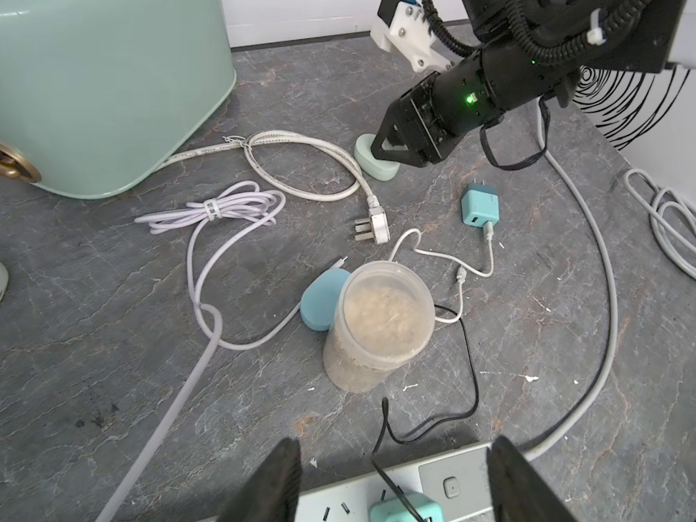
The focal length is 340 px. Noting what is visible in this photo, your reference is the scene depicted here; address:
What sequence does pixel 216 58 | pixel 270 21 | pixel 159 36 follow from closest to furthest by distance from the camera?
pixel 159 36 → pixel 216 58 → pixel 270 21

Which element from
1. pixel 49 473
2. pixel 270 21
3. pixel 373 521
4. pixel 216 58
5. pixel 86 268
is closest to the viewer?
pixel 373 521

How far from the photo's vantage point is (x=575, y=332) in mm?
373

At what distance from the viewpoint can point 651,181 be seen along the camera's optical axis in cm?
52.3

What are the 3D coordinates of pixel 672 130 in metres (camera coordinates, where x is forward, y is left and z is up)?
(0.497, -0.537, 0.202)

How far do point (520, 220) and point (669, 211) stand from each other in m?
0.293

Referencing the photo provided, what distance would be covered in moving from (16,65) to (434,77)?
30.0 centimetres

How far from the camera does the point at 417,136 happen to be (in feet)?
1.069

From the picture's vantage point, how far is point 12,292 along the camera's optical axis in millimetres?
318

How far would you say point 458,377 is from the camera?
1.099ft

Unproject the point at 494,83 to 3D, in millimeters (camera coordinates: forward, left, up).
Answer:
(258, -117, 133)

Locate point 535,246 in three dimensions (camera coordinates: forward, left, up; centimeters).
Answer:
(41.9, -24.6, 1.8)

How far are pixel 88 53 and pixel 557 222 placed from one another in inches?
20.15

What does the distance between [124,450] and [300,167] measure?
0.291 metres

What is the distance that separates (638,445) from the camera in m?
0.327

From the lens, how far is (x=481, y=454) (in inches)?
10.94

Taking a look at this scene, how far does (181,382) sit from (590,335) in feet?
1.400

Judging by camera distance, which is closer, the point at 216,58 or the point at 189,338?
the point at 189,338

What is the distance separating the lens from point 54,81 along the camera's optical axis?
0.260 meters

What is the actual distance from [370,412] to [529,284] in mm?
238

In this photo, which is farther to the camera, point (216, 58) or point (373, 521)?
point (216, 58)

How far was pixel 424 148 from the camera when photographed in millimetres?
332

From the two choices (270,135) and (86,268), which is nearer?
(86,268)
